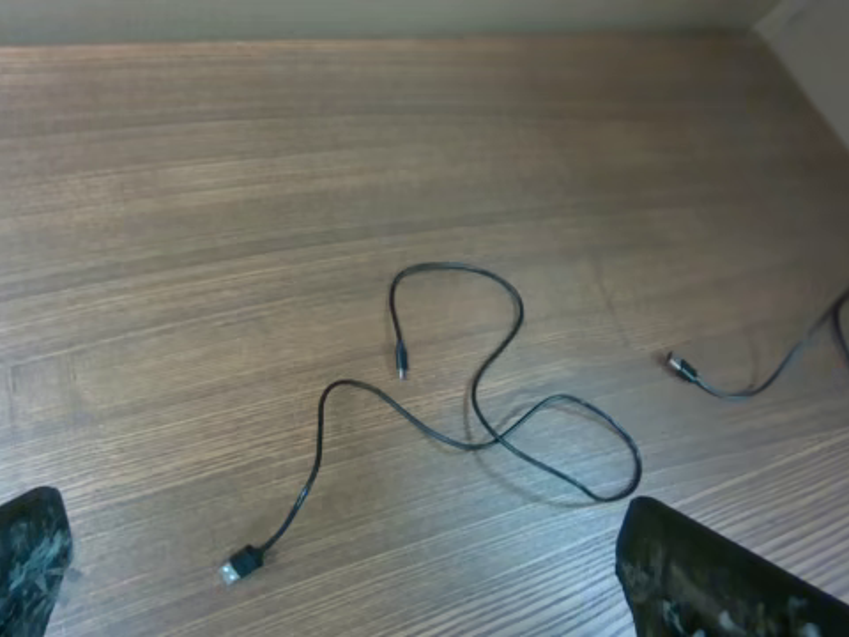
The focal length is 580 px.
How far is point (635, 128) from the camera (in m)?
0.64
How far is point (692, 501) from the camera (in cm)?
45.5
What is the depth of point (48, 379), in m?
0.37
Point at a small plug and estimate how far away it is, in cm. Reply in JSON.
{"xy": [246, 560], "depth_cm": 35.0}
